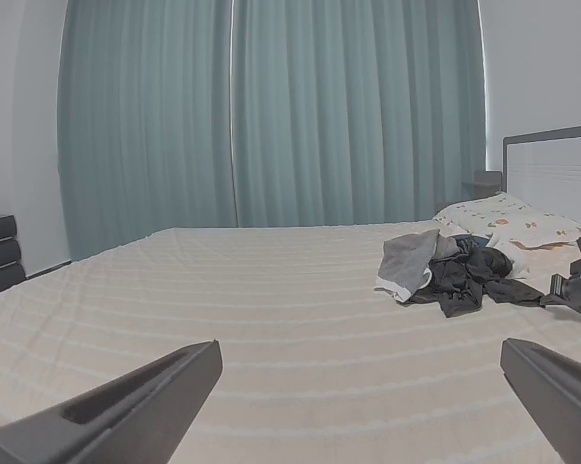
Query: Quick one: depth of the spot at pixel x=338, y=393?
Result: About 17.2 inches.
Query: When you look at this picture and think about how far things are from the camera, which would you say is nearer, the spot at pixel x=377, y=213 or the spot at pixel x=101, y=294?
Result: The spot at pixel x=101, y=294 is nearer the lens.
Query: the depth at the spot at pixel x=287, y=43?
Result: Roughly 71.2 inches.
